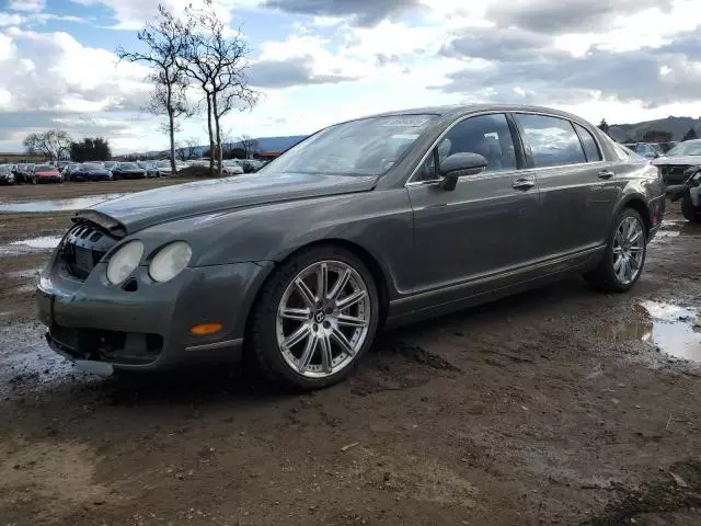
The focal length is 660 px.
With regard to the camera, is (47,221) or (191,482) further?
(47,221)

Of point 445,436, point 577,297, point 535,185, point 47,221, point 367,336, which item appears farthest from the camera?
point 47,221

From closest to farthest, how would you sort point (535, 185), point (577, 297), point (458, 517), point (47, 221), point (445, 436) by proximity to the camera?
point (458, 517) < point (445, 436) < point (535, 185) < point (577, 297) < point (47, 221)

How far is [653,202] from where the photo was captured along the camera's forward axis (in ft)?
19.8

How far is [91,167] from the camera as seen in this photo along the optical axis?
46531mm

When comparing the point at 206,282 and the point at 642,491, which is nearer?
the point at 642,491

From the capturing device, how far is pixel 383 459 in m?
2.80

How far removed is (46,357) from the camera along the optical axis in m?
4.24

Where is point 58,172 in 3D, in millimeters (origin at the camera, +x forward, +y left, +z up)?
(44375, 19738, 6110)

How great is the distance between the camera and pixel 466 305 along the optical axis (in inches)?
173

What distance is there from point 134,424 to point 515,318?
2992mm

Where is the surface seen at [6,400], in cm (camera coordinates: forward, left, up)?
(355, 186, -74)

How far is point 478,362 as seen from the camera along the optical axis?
4.05m

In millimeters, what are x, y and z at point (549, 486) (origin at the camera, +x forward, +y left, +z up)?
(2590, -785, -880)

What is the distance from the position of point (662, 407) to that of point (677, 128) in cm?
5432

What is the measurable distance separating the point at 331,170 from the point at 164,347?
1.79 m

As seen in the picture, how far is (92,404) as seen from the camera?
345 centimetres

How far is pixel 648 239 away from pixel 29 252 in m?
7.59

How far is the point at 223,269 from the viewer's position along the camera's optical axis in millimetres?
3186

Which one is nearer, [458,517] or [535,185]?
[458,517]

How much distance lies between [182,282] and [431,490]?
1470 millimetres

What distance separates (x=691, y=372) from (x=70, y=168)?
4976cm

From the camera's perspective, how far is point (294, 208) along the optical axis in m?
3.54
